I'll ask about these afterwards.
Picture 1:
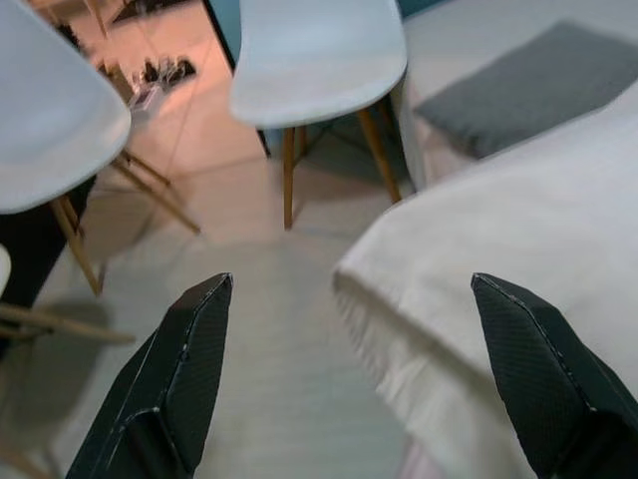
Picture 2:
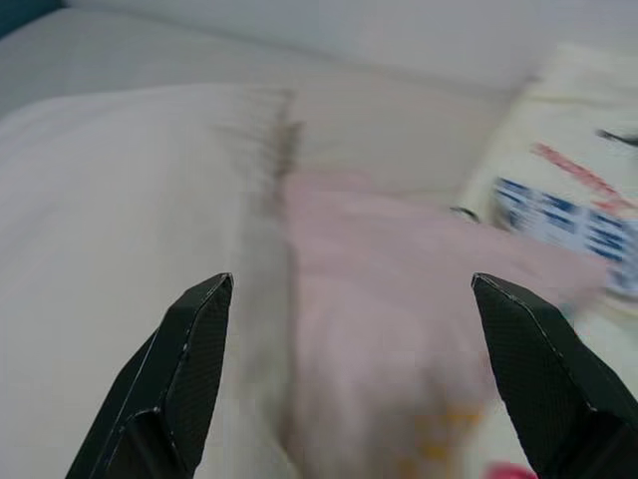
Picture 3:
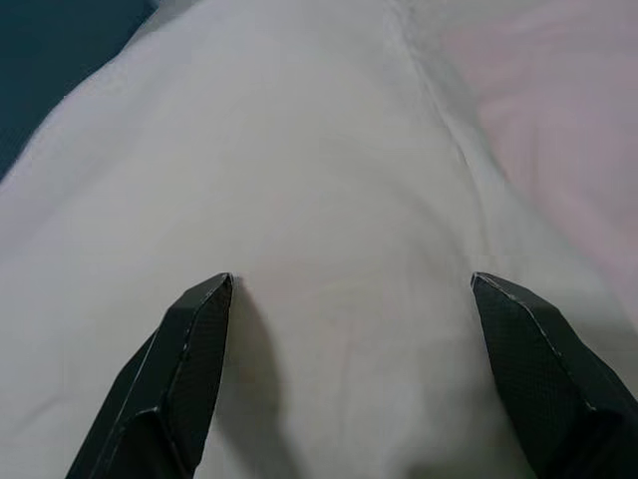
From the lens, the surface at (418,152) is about 6 inches away.
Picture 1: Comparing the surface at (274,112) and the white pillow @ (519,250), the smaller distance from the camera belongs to the white pillow @ (519,250).
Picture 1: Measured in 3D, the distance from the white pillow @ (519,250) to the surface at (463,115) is 18 inches.
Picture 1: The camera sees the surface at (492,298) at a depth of 4 inches.
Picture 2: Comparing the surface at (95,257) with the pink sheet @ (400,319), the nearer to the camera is the surface at (95,257).
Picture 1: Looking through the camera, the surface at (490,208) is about 8 inches away.
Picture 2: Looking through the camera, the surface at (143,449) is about 3 inches away.
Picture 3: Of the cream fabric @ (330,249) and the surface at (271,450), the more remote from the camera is the cream fabric @ (330,249).
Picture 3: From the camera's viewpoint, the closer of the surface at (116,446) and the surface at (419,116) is the surface at (116,446).
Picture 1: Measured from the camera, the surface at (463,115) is 22 inches away.
